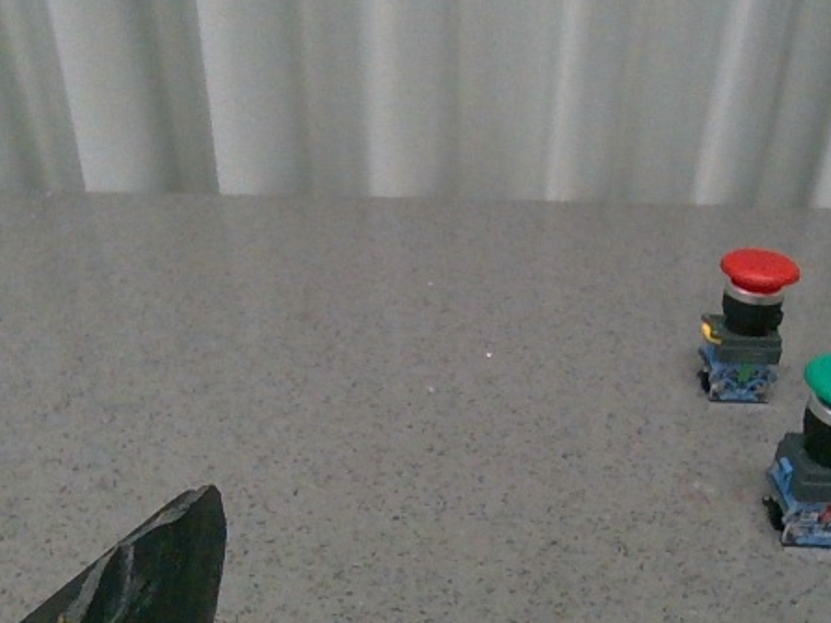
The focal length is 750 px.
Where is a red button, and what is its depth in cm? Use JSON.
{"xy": [753, 270], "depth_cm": 36.1}
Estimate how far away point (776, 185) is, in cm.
69.4
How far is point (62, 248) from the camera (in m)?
0.571
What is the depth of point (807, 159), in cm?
68.2
